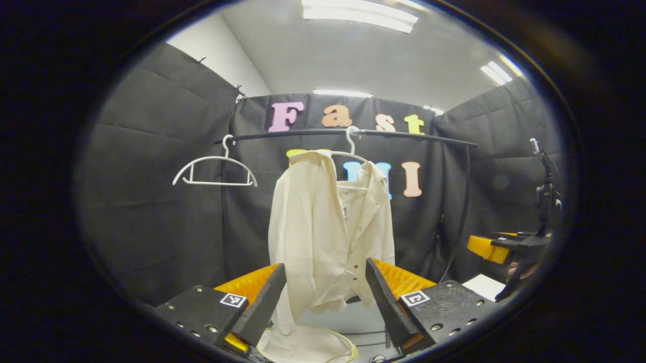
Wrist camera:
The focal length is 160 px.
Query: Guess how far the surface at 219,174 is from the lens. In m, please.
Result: 1.092 m
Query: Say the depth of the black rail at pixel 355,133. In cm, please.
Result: 43.0 cm
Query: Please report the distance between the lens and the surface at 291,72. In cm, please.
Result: 200.7 cm
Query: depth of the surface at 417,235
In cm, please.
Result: 105.9 cm
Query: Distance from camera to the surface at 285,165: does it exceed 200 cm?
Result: nope
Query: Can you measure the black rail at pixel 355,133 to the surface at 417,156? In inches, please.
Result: 36.6 in
